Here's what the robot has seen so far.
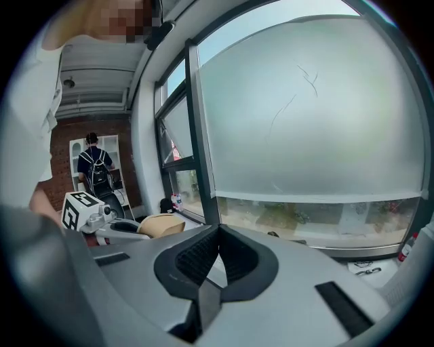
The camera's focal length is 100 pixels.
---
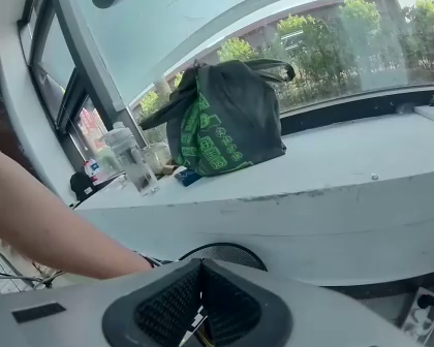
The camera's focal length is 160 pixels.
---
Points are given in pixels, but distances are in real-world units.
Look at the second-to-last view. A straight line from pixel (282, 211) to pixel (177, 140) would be 128.6 cm long.
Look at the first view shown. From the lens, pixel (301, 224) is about 51.8 cm away.
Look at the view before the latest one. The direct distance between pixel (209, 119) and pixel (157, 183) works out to 114.7 cm.
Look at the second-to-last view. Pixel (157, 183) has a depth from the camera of 135.3 cm.
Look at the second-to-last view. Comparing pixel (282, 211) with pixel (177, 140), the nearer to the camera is pixel (282, 211).
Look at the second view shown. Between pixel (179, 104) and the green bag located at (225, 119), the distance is 12.2 cm.
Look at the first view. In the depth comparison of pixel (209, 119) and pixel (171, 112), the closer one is pixel (209, 119).
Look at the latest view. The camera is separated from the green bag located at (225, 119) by 33.7 cm.
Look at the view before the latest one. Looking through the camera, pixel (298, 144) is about 44.6 cm away.
